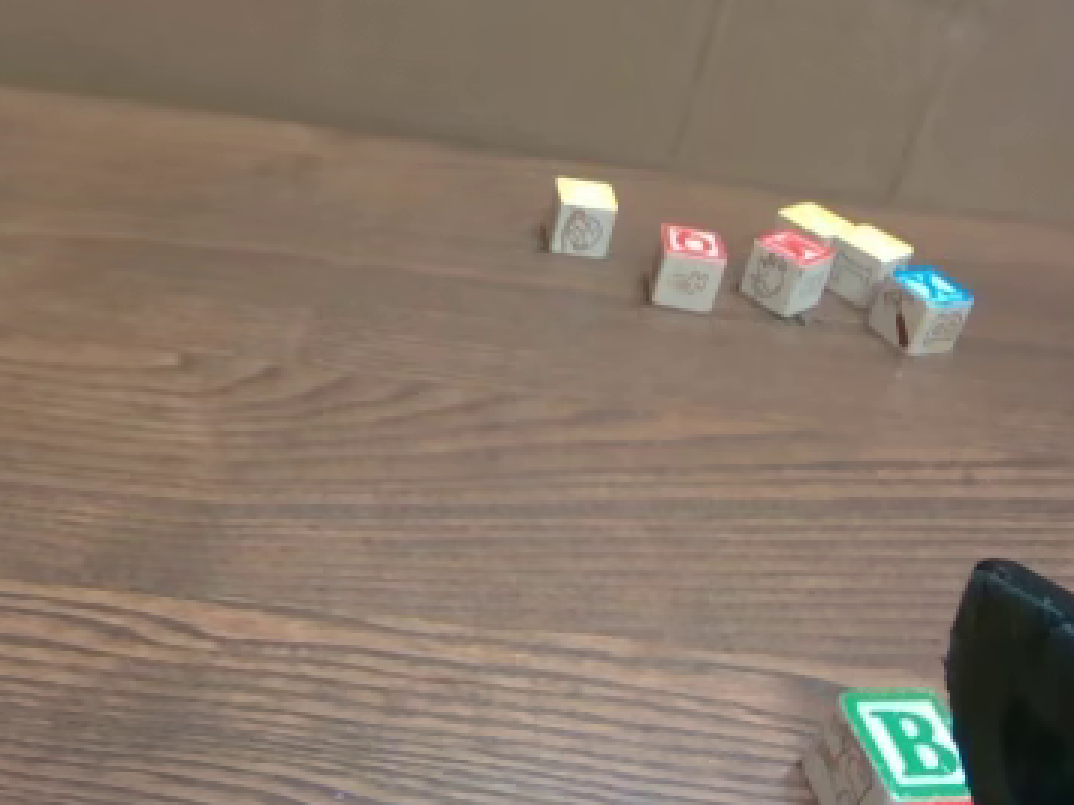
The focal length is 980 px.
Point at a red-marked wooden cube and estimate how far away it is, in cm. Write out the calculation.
Pixel: (692, 263)
Opposite edges: (682, 309), (695, 232)
Span in pixels = √((695 - 682)² + (309 - 232)²) = 78 px
True span ≈ 3.8 cm
Depth = focal length × true span / span in pixels = 980 × 3.8 / 78 = 47.7 cm
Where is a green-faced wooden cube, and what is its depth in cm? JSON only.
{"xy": [885, 761], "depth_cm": 24.4}
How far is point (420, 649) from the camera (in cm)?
28.9
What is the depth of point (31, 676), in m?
0.266
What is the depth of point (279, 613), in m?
0.295
